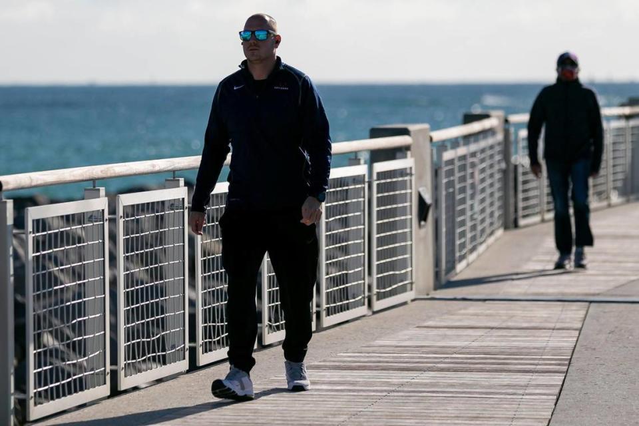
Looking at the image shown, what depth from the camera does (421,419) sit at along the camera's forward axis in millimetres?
11580

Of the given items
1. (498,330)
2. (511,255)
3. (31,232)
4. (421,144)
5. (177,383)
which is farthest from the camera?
(511,255)

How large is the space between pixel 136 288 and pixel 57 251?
129 centimetres

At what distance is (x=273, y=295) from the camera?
51.5 ft

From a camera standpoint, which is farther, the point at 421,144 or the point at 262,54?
the point at 421,144

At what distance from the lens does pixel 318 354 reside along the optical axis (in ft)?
49.1

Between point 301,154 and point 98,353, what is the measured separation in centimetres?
149

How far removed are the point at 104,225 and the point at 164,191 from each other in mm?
778

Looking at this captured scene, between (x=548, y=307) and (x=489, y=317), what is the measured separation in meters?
1.09

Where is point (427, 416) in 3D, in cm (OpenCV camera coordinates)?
(50, 94, 1167)

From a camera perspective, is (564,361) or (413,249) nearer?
(564,361)

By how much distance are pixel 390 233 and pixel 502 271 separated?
449cm

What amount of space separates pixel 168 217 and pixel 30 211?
2.05 meters

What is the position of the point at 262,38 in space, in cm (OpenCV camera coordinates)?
(-27, -82, 1186)

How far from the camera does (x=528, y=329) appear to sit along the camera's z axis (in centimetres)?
1652

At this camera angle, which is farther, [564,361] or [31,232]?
[564,361]

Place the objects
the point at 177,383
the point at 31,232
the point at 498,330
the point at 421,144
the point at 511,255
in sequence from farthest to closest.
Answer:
1. the point at 511,255
2. the point at 421,144
3. the point at 498,330
4. the point at 177,383
5. the point at 31,232

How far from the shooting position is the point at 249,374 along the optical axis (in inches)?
496

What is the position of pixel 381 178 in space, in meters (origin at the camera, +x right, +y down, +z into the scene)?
(0.45, -0.25, 18.23)

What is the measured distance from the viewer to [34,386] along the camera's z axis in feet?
38.5

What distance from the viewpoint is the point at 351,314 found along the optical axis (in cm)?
1740

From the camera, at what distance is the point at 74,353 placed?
13003 mm

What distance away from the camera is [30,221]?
11.5m
